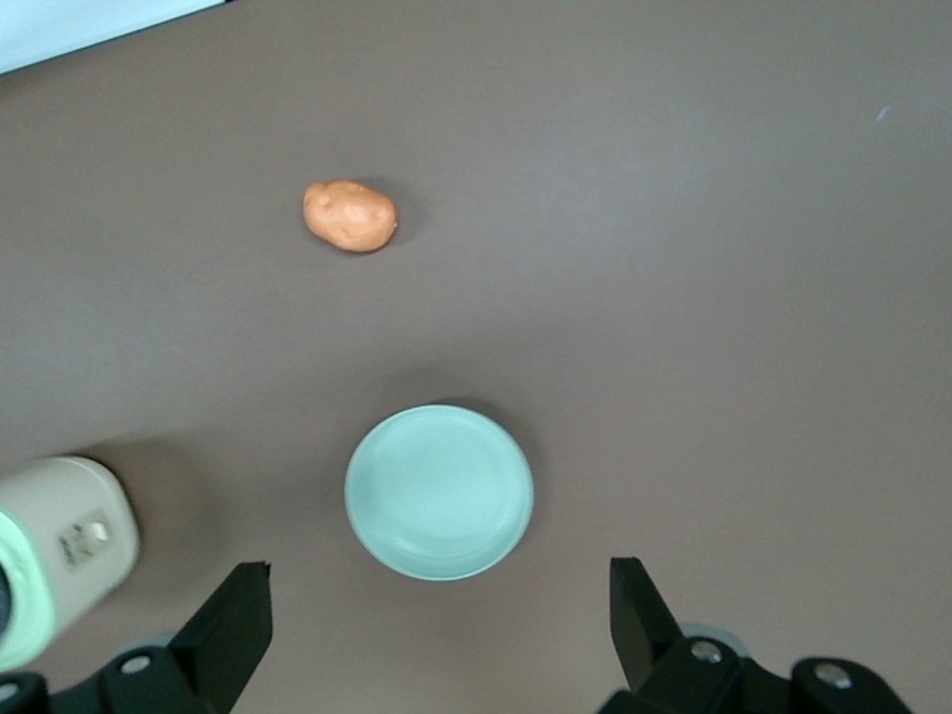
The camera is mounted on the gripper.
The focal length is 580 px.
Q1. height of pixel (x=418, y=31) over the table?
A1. About 0.000m

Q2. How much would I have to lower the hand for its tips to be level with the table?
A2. About 0.469m

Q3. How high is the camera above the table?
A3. About 0.615m

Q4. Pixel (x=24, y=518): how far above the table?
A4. About 0.144m

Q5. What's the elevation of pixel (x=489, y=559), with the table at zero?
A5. About 0.020m

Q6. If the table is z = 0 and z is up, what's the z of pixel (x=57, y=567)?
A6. About 0.136m

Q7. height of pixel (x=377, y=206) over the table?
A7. About 0.047m

